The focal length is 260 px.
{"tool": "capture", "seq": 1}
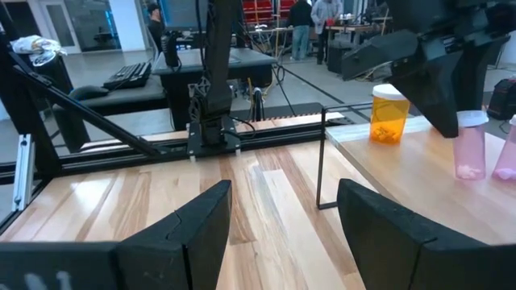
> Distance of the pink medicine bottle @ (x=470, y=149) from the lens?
about 9 inches
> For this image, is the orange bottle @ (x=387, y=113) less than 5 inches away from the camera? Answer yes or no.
no
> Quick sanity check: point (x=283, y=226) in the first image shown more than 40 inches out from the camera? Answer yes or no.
no
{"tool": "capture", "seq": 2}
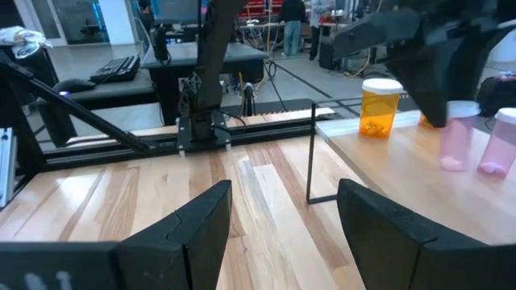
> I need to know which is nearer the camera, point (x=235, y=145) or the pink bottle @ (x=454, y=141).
the pink bottle @ (x=454, y=141)
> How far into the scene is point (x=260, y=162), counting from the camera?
about 22 inches
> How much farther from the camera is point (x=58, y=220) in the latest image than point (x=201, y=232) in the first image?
14 inches
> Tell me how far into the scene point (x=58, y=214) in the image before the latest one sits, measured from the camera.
about 18 inches
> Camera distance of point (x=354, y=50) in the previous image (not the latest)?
about 8 inches
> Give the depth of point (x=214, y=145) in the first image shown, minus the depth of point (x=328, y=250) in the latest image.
10 inches
